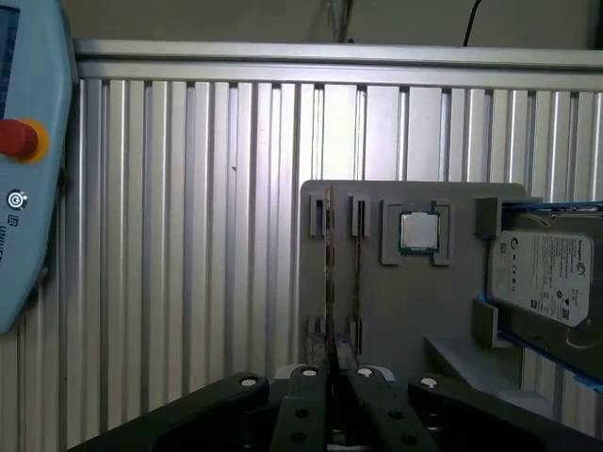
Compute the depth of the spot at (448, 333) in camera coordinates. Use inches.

13.4 in

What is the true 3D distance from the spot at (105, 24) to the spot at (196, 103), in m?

0.121 m

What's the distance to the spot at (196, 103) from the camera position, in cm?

34.3 cm

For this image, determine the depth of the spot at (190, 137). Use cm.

34.5 cm

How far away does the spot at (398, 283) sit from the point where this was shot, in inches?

13.4 in

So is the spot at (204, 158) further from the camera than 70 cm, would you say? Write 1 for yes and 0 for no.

0

